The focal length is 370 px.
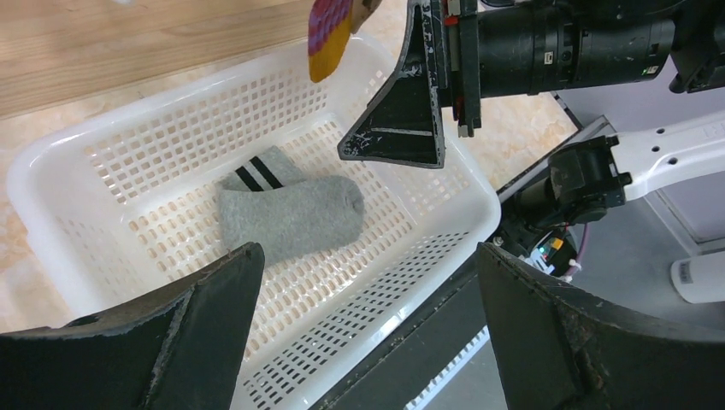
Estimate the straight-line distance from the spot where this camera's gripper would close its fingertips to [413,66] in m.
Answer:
0.120

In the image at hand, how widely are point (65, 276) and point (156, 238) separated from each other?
0.389 ft

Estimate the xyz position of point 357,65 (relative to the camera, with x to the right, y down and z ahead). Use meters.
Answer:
(-0.012, -0.157, 0.414)

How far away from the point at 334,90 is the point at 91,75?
0.249 meters

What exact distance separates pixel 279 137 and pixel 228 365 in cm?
34.4

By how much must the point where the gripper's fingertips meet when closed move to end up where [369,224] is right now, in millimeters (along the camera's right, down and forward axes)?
(1, 3, 285)

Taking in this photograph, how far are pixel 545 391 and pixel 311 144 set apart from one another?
1.283 ft

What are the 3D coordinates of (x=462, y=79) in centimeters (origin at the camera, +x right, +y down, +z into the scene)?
(5.9, -7.8, 23.1)

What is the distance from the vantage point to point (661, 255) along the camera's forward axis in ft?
1.996

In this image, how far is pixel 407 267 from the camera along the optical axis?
1.236ft

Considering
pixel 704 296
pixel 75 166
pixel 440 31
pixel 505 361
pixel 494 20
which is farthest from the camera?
pixel 704 296

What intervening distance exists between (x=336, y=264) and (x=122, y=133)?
231 mm

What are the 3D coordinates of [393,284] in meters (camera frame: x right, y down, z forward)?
(0.024, 0.077, 0.355)

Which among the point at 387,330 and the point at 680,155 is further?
the point at 680,155

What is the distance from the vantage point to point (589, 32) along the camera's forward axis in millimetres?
208

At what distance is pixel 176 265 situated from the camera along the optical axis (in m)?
0.347

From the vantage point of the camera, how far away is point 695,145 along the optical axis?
1.185 feet

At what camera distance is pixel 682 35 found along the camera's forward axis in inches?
8.31

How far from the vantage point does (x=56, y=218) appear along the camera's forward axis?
25.0 centimetres

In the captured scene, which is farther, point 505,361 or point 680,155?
point 680,155

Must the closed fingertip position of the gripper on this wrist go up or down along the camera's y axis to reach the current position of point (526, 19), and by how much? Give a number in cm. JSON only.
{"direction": "up", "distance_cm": 13.1}

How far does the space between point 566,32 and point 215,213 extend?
335 mm

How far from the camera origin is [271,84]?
364 millimetres

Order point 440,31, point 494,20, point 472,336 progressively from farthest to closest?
1. point 472,336
2. point 494,20
3. point 440,31

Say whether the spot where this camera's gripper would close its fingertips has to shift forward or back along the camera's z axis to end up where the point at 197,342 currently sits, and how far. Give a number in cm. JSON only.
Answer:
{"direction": "back", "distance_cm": 5.7}

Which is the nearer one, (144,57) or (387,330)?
(387,330)

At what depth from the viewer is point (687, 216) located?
651mm
